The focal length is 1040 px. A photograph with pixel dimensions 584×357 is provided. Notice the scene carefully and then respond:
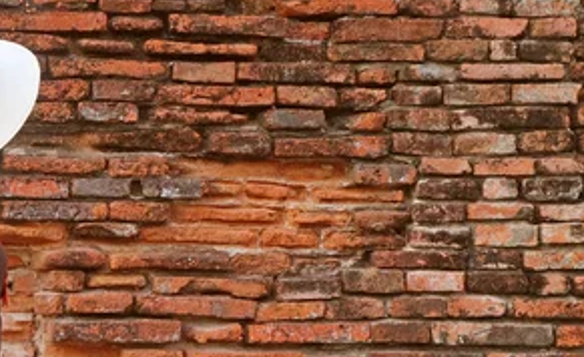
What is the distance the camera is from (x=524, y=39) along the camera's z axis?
401 cm

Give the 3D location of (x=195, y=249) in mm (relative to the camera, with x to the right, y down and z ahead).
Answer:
(-350, 259, 3770)

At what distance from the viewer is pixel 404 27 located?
3.95 metres

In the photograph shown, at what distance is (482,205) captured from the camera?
3897 mm

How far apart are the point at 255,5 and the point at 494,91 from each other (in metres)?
0.94

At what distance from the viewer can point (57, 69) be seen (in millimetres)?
3757

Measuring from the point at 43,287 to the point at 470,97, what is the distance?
1.72 metres

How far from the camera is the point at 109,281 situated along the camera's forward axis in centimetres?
369

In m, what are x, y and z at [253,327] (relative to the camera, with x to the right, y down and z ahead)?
(-0.14, 0.54, 3.73)

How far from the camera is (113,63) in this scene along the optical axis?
379 centimetres

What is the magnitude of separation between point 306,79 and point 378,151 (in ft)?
1.24

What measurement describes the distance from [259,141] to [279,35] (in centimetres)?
40

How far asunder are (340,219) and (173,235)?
2.04 ft

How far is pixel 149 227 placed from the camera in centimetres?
376

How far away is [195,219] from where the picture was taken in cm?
381

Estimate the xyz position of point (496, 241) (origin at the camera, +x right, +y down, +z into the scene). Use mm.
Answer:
(746, 234, 3878)

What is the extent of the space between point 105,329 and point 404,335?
3.54ft

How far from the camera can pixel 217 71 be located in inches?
152
